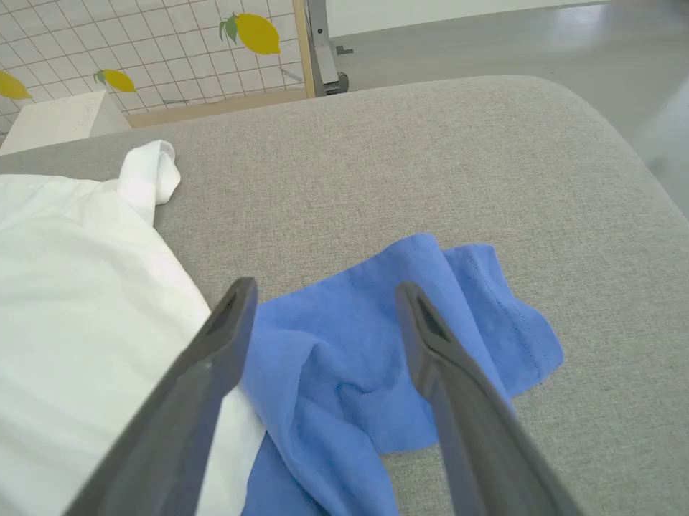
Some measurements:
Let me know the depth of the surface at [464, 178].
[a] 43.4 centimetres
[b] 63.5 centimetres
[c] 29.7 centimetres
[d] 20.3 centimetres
[c] 29.7 centimetres
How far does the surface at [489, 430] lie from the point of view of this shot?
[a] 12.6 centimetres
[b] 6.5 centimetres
[b] 6.5 centimetres
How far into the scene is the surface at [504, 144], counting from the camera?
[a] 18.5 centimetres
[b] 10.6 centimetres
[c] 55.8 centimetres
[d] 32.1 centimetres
[d] 32.1 centimetres
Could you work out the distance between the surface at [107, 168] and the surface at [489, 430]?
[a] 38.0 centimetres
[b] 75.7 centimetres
[a] 38.0 centimetres
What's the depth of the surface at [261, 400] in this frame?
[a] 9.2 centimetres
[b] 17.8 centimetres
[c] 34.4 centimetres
[b] 17.8 centimetres
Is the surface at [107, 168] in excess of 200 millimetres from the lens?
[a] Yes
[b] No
[a] Yes
